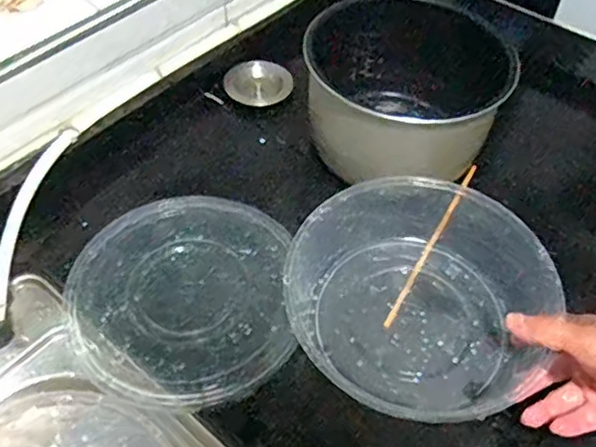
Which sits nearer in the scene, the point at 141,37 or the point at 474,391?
the point at 474,391

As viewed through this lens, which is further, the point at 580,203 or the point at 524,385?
the point at 580,203

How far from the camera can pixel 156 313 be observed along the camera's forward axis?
581 mm

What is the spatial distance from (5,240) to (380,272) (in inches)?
14.34

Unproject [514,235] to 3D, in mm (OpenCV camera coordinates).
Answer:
(199, 11, 577)

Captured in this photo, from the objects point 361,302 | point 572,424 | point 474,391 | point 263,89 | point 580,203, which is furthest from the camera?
point 580,203

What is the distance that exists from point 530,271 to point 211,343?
29.5 cm

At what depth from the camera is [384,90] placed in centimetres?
77.7

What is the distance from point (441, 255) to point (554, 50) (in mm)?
401

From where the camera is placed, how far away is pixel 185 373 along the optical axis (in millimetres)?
552

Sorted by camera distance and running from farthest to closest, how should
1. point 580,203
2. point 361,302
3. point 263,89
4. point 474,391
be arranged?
point 580,203 > point 263,89 > point 361,302 > point 474,391

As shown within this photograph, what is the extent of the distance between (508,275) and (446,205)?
8.8cm

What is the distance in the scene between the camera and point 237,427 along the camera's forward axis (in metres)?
0.533

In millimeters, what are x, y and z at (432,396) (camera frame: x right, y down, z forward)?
(116, 149, 540)

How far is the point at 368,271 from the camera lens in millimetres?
613

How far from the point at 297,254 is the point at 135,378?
17.8 cm

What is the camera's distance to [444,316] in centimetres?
58.8

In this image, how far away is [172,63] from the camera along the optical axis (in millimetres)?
727

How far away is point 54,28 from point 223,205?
0.241m

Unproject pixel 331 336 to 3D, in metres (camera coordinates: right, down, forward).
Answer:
(0.030, 0.104, 0.575)

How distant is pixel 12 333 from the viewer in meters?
0.598

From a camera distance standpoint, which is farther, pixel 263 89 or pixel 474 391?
pixel 263 89

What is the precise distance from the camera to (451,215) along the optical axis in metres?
0.612
